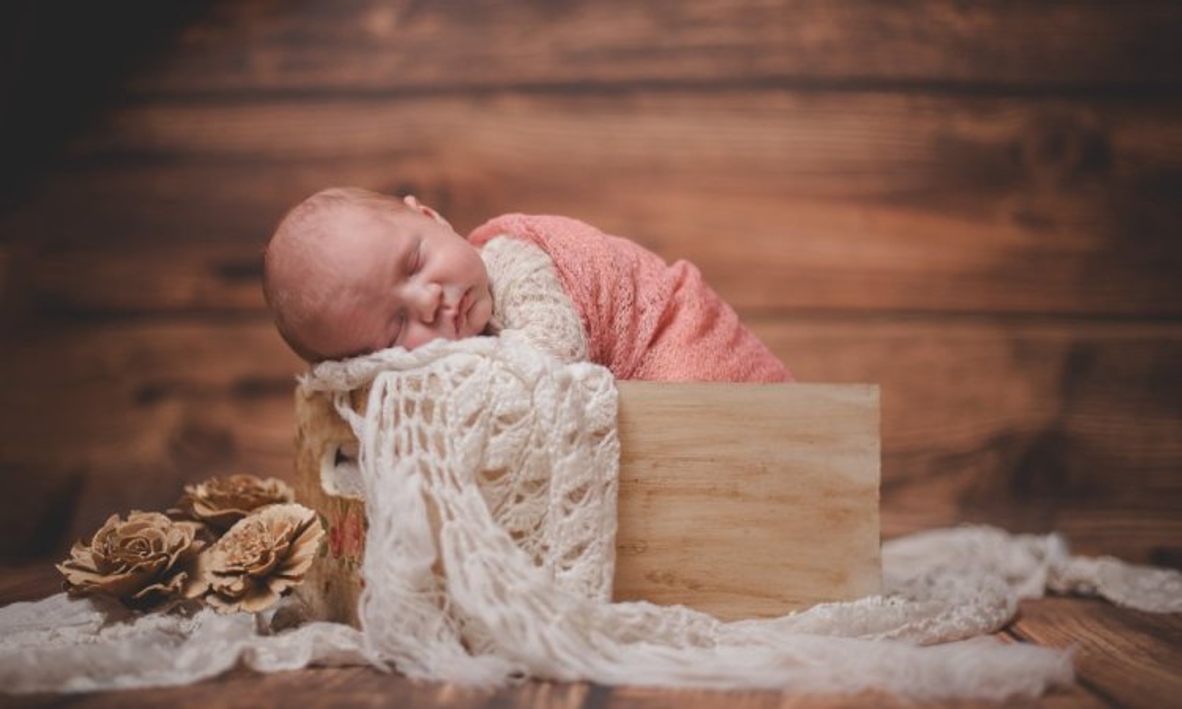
### distance camera the wooden crate
A. 120.9 centimeters
B. 40.2 centimeters
C. 58.0 centimeters
D. 83.7 centimeters
D. 83.7 centimeters

### distance camera the beige paper flower located at (137, 561)
A. 38.5 centimeters
B. 8.1 centimeters
C. 84.0 centimeters
D. 17.7 centimeters
C. 84.0 centimeters

### distance camera the baby wrapped in blanket
A. 48.5 centimeters
B. 90.2 centimeters
C. 167.6 centimeters
B. 90.2 centimeters

### distance camera the pink knit wrap
A. 189.3 centimeters
B. 94.7 centimeters
B. 94.7 centimeters

### distance camera the spot at (982, 361)
A. 123.1 centimeters
B. 34.1 centimeters
C. 234.0 centimeters
D. 64.8 centimeters
A. 123.1 centimeters

